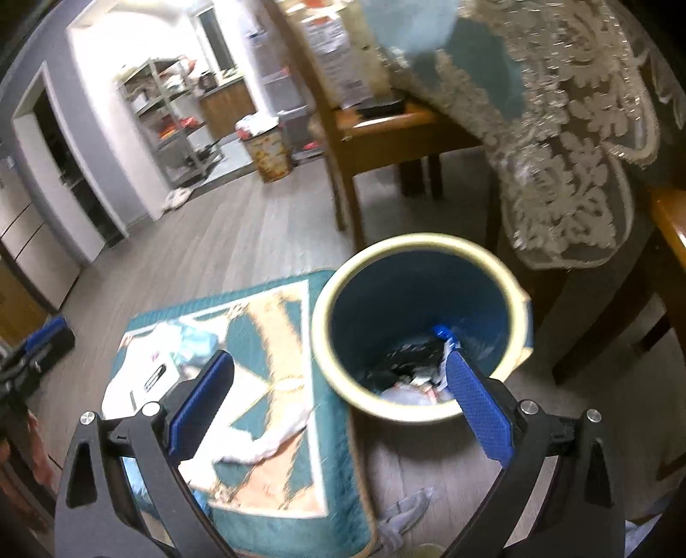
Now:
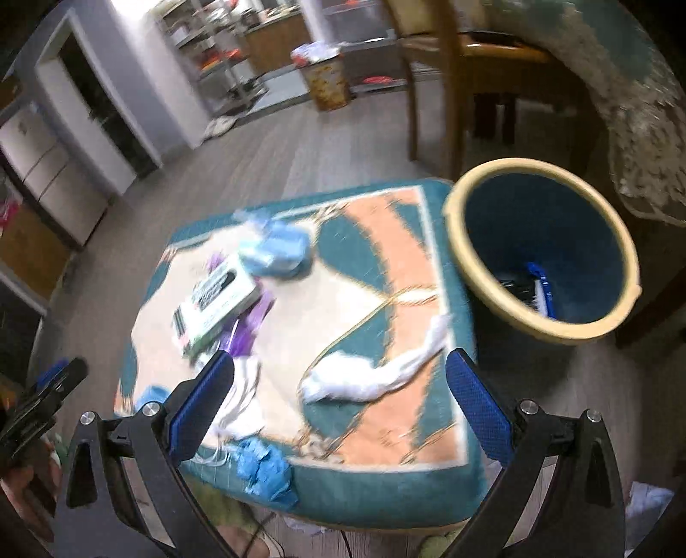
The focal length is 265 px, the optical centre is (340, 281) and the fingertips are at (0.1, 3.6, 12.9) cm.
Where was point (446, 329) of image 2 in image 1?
[308, 412]
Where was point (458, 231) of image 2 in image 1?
[321, 331]
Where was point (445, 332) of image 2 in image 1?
[307, 415]
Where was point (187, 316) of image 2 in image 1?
[137, 396]
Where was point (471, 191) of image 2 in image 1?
[343, 285]
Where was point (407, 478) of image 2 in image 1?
[283, 521]
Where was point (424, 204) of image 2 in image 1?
[305, 301]
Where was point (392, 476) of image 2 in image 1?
[273, 518]
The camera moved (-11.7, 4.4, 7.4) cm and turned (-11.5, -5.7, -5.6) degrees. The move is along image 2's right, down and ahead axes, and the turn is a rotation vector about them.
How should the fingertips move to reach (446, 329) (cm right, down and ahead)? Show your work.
Match in image 1: (308, 412)
Lens distortion: too large to triangulate
Depth ≈ 21.9 cm
Right of the camera ≈ 9.4 cm
Down from the camera ≈ 4.2 cm
Offset = (right, down, depth) - fingertips = (9.4, 4.2, 21.9) - (0.1, 3.6, 12.9) = (9.3, 0.6, 9.0) cm
If I closed now, would that point be between the fingertips? no
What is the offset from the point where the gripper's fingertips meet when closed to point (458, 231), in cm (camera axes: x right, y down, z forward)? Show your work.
Match in image 1: (321, 331)
Lens distortion: too large to triangulate
Depth ≈ 24.8 cm
Right of the camera ≈ 12.1 cm
Down from the camera ≈ -5.1 cm
Offset = (right, down, depth) - fingertips = (12.1, -5.1, 24.8) - (0.1, 3.6, 12.9) = (12.0, -8.7, 11.9) cm
If I closed now, would that point be between the fingertips? no
